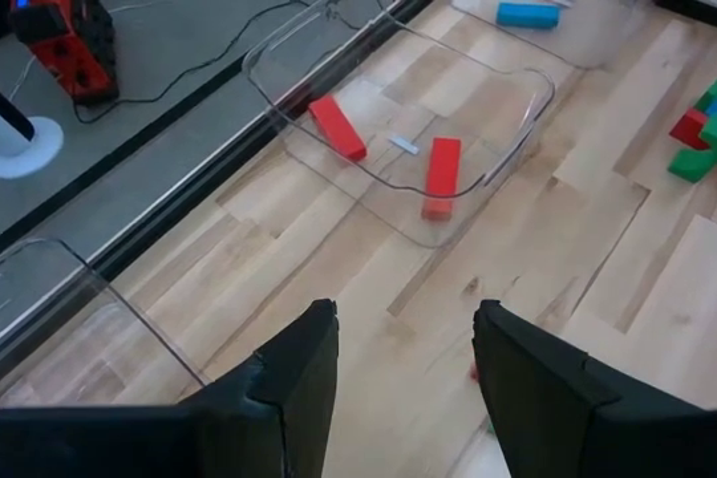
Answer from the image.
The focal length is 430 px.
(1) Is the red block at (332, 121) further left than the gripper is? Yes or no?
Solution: Yes.
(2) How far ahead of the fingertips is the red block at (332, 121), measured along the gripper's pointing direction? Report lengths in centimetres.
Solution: 39.2 cm.
